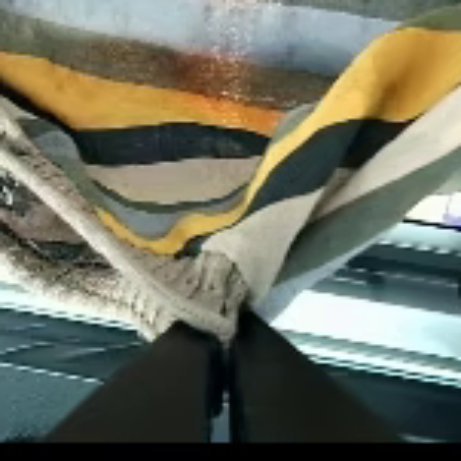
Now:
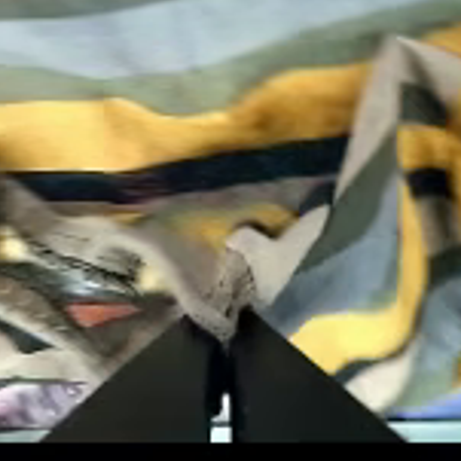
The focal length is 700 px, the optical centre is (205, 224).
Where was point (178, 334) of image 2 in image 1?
on the gripper
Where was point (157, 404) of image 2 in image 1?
on the gripper
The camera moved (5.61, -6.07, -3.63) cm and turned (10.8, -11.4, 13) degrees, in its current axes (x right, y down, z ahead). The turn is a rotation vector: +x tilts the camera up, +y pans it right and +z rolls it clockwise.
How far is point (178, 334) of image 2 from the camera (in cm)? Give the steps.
Match in image 1: it moves with the camera, so can't triangulate
Depth by eye ≈ 13.5 cm
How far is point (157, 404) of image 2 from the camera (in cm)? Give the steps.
Match in image 1: it moves with the camera, so can't triangulate
Depth by eye ≈ 10.7 cm
